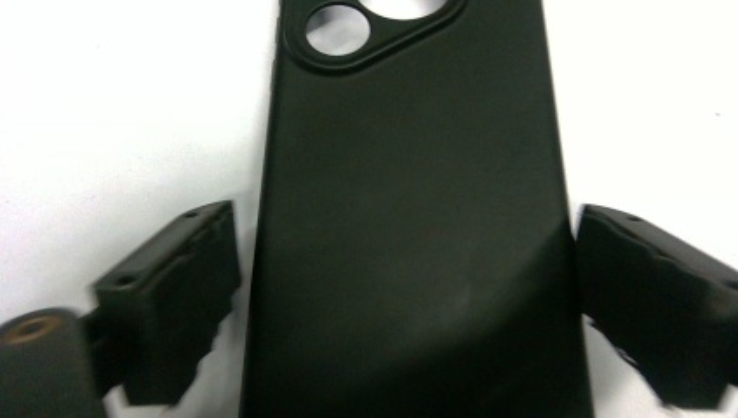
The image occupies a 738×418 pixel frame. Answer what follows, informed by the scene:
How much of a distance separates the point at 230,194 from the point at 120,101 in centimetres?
4.7

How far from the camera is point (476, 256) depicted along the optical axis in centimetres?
8.7

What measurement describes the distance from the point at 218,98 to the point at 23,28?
67 millimetres

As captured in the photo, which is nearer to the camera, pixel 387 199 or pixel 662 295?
pixel 662 295

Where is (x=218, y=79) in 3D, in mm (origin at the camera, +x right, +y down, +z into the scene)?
(-44, -38, 111)

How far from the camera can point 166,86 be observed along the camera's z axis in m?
0.110

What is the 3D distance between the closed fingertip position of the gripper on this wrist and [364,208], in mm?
27

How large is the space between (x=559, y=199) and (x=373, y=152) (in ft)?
0.151

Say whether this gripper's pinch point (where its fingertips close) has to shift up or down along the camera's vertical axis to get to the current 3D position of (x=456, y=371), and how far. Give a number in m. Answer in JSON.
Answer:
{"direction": "down", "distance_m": 0.027}

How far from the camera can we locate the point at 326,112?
0.094 meters

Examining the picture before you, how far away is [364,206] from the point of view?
0.090 meters

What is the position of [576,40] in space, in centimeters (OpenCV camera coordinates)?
(6.4, -5.2, 11.5)

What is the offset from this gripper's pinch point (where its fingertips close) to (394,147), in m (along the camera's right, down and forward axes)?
(-0.003, -0.023, -0.021)

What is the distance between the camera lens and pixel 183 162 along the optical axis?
104mm

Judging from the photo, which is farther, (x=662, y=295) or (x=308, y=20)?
(x=308, y=20)

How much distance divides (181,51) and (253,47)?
2.2 centimetres

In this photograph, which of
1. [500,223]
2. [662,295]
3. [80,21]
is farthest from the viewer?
[80,21]

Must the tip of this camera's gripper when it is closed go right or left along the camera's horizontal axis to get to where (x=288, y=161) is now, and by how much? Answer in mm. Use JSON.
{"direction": "left", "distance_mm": 29}

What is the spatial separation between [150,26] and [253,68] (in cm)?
3.6

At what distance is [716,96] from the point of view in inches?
4.33

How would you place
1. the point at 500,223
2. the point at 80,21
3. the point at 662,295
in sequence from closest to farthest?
the point at 662,295, the point at 500,223, the point at 80,21

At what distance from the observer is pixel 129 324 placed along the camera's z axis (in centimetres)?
5.9

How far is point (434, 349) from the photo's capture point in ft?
0.271

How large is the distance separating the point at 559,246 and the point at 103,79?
0.134 metres

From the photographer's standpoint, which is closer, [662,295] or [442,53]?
[662,295]

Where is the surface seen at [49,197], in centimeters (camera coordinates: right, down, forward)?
(-8.6, -0.3, 10.1)

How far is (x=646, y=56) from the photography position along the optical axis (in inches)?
4.48
